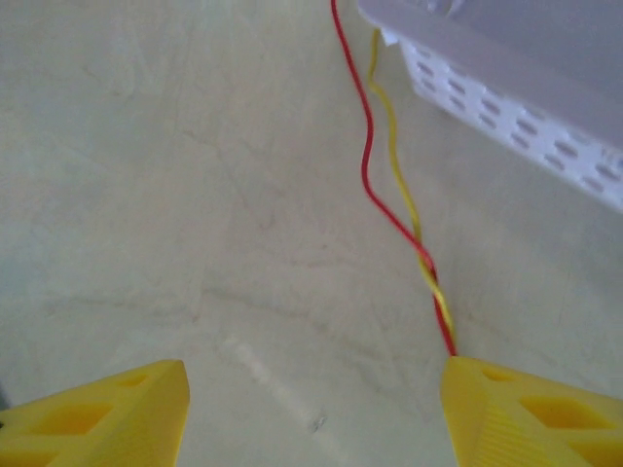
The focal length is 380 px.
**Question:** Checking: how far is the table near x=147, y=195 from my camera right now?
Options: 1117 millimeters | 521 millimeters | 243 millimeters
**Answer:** 243 millimeters

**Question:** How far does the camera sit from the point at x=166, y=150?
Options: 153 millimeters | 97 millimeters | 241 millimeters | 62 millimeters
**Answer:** 241 millimeters

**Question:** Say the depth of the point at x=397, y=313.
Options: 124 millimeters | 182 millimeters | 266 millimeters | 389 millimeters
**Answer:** 182 millimeters

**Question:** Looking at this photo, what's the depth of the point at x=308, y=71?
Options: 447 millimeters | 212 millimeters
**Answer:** 212 millimeters

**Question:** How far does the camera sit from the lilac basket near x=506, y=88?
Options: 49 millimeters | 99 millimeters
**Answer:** 99 millimeters

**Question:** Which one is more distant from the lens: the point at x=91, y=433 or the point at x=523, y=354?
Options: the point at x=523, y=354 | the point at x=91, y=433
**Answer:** the point at x=523, y=354

